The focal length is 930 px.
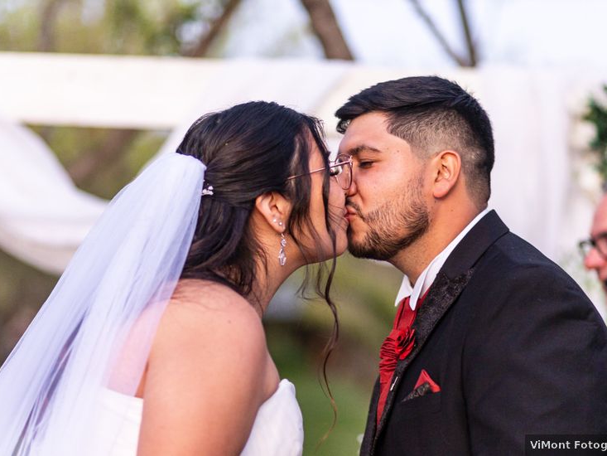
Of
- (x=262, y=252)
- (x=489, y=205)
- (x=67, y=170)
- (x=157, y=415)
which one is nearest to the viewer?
(x=157, y=415)

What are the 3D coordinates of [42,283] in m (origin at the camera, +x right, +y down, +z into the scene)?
(-2.49, 0.53, 8.88)

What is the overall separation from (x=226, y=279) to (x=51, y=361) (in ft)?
1.67

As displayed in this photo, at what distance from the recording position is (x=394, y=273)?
25.9 feet

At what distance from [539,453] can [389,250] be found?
33.9 inches

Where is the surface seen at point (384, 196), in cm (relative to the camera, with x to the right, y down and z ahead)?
(26, -10, 292)

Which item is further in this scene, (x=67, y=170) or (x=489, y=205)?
(x=67, y=170)

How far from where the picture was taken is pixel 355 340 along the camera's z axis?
25.7ft

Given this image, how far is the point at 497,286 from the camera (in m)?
2.55

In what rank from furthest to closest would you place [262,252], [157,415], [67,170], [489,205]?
1. [67,170]
2. [489,205]
3. [262,252]
4. [157,415]

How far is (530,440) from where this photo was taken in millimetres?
2304

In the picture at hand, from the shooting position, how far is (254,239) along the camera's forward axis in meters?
2.53

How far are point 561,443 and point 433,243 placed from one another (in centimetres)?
81

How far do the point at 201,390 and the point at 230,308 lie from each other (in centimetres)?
23

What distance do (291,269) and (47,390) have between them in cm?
74

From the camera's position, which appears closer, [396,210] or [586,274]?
[396,210]

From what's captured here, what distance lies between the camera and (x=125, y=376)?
2.26 meters

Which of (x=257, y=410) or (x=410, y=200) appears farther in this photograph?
(x=410, y=200)

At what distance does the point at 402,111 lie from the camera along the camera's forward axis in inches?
118

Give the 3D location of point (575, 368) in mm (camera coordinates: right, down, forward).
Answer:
(696, 359, 2368)

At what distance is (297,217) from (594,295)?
118 inches

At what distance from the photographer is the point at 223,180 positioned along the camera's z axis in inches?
97.2

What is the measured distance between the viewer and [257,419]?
2379 mm
